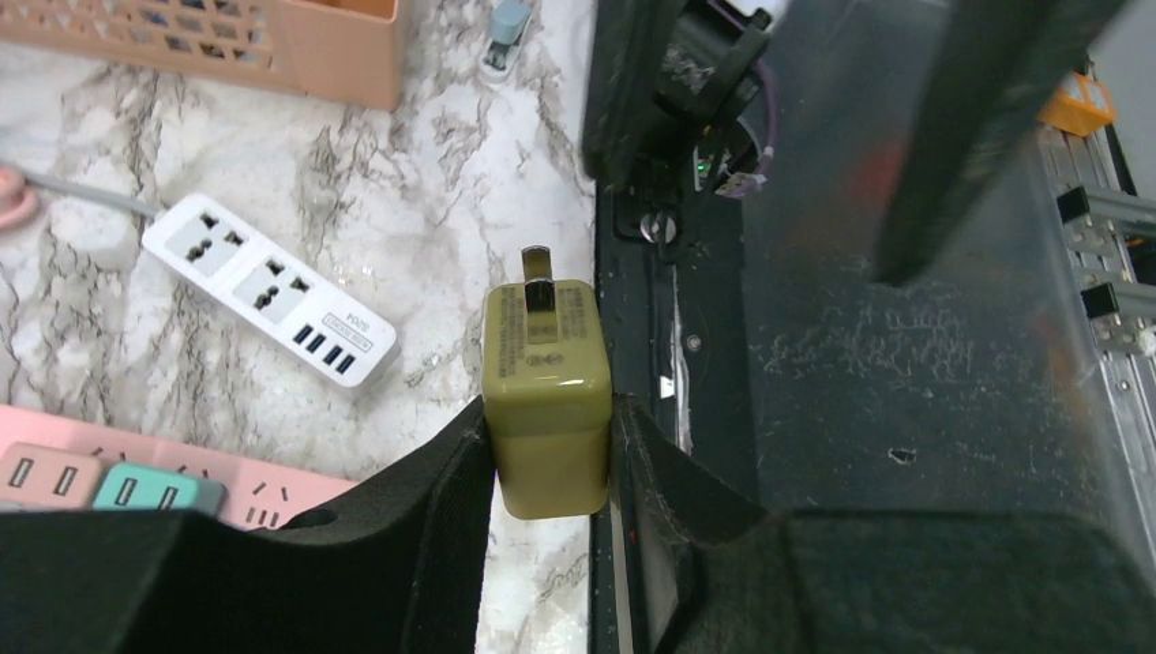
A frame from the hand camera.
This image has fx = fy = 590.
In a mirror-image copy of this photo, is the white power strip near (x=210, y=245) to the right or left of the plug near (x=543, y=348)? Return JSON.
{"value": "right"}

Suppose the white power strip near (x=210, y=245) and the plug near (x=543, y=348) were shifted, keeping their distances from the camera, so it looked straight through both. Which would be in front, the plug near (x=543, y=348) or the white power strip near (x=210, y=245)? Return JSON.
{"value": "the plug"}

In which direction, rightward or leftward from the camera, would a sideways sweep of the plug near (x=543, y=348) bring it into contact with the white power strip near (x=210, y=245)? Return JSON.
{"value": "leftward"}

